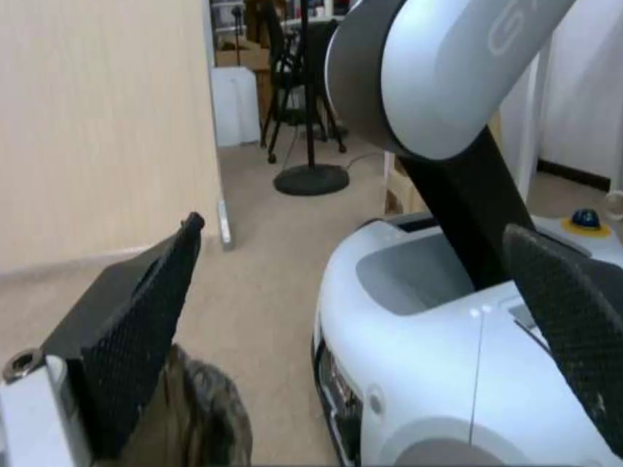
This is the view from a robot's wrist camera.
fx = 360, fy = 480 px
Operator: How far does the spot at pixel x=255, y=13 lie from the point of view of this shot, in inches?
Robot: 145.3 inches.
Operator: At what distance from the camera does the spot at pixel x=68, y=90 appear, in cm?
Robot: 114.7 centimeters.
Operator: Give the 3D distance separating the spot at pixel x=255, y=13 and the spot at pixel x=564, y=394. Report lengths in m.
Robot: 3.901 meters.
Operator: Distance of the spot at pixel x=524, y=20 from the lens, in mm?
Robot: 340 millimeters.
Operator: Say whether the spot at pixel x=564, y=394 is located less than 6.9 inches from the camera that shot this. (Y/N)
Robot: N.
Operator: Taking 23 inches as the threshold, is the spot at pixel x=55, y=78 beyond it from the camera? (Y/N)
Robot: Y.
